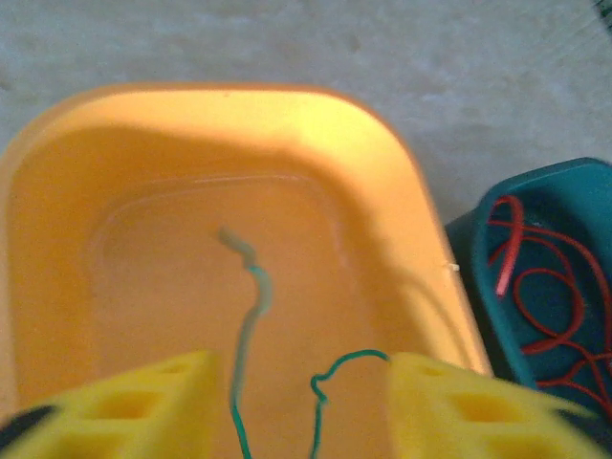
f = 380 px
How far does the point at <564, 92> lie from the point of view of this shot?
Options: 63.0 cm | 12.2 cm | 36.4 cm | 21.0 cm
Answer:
36.4 cm
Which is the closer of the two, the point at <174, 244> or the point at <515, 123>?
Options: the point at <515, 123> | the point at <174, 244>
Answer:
the point at <174, 244>
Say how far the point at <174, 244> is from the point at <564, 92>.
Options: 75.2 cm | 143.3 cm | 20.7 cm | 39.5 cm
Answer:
39.5 cm
